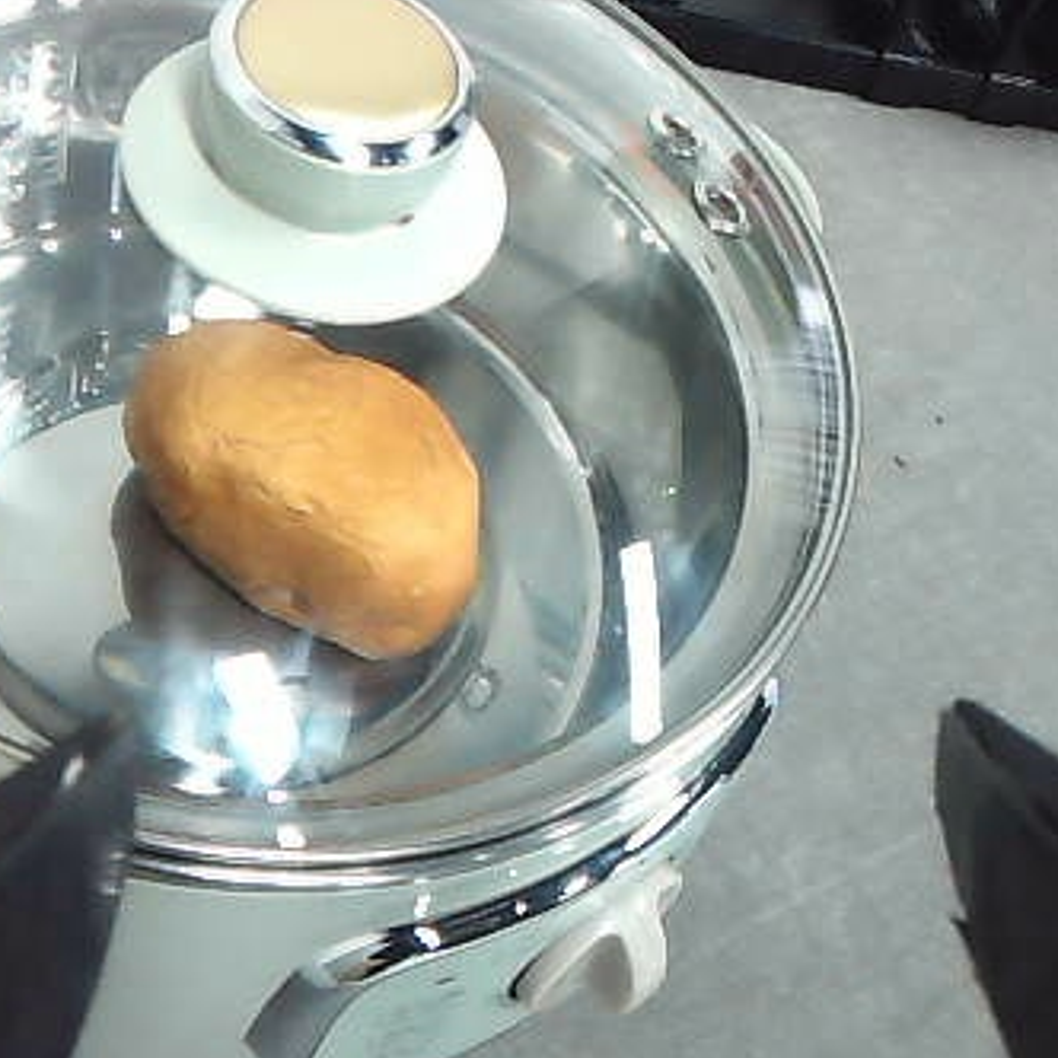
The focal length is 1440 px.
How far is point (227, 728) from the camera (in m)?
0.337
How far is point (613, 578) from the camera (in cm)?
38.4
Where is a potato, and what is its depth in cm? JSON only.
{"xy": [307, 473], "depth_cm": 31.1}
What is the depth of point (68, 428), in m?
0.371
